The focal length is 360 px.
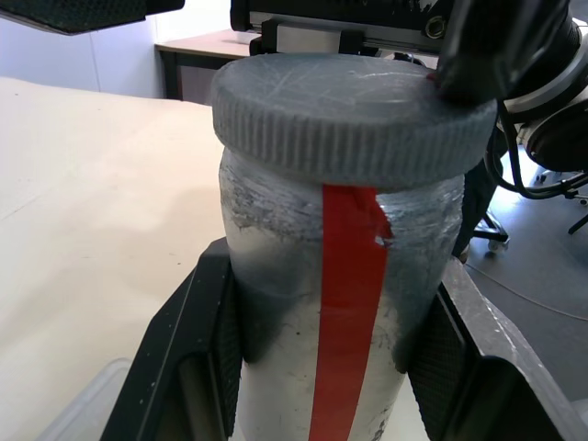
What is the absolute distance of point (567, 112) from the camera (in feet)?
0.798

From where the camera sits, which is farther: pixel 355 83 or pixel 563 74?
pixel 563 74

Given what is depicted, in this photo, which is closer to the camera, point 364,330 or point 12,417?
point 364,330

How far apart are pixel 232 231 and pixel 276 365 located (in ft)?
0.094

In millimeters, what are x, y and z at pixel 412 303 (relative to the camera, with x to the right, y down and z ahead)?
(21, 14, 64)

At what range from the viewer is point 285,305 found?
0.208 feet

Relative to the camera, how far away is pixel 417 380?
76 millimetres

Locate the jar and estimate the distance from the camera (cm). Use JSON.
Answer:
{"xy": [332, 302], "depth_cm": 6.0}

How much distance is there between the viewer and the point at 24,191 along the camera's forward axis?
1.216 feet

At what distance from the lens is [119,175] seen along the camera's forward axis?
41.3 centimetres

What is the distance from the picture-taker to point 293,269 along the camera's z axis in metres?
0.059

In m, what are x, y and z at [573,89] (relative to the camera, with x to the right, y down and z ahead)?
(0.183, -0.087, 0.234)

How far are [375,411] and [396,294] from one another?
0.036 metres

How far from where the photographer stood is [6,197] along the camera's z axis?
1.180 feet

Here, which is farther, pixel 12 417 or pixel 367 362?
pixel 12 417

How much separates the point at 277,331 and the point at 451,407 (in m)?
0.033

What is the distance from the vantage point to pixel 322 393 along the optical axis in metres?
0.073

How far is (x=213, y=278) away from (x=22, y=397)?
0.622 feet

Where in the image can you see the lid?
(349, 115)
